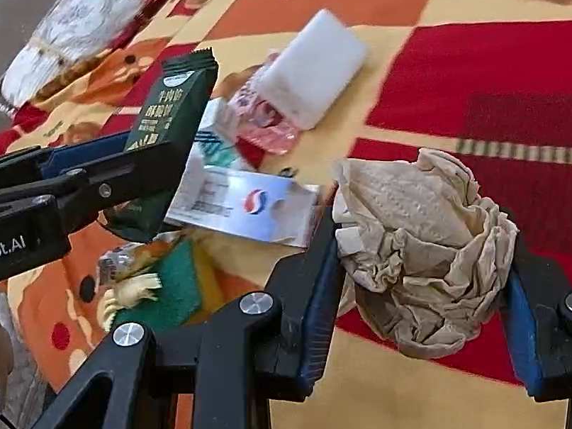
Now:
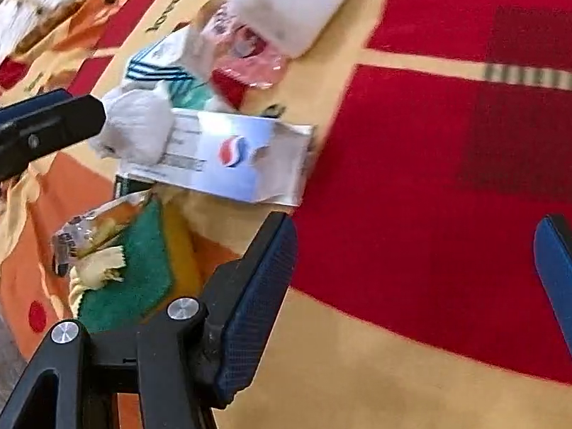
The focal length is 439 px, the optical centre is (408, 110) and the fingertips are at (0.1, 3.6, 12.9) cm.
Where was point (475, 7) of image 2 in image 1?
[455, 92]
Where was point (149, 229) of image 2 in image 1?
[181, 260]
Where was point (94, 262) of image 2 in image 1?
[132, 284]
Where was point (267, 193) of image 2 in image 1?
[282, 236]
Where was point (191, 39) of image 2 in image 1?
[220, 109]
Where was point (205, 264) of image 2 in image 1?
[227, 291]
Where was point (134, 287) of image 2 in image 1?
[165, 307]
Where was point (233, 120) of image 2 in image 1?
[256, 177]
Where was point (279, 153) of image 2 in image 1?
[292, 205]
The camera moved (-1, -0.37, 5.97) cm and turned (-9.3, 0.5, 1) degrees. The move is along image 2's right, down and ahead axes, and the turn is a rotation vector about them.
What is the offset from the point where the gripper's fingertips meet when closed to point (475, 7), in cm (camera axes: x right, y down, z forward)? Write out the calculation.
Match in image 1: (455, 92)
Lens distortion: too large to triangulate
Depth by eye ≈ 25.8 cm
Right of the camera ≈ 4.1 cm
Down from the camera ≈ -6.2 cm
Offset = (right, down, depth) − fingertips = (4.1, -6.2, 25.8) − (0.1, 3.6, 12.9) = (4.0, -9.8, 12.9) cm
Would closing now pinch that exact spot? no
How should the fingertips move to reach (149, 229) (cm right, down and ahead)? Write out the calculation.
Match in image 1: (181, 260)
Lens distortion: too large to triangulate
Depth by eye ≈ 20.6 cm
Right of the camera ≈ -14.4 cm
Down from the camera ≈ 6.6 cm
Offset = (right, down, depth) − fingertips = (-14.4, 6.6, 20.6) − (0.1, 3.6, 12.9) = (-14.5, 3.0, 7.7) cm
Would closing now pinch that exact spot? no
